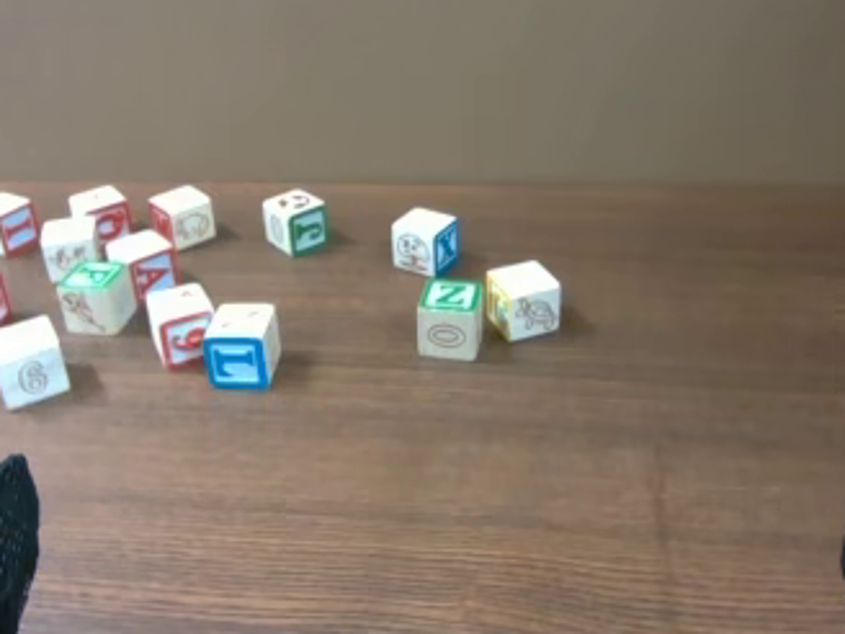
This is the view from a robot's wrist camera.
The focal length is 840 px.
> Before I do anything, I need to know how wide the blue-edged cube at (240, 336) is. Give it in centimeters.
Roughly 3.6 cm
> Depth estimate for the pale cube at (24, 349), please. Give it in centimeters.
Roughly 40.0 cm
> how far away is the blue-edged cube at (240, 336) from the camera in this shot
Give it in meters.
Roughly 0.409 m
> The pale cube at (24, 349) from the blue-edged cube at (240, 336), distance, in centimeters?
Roughly 10.3 cm
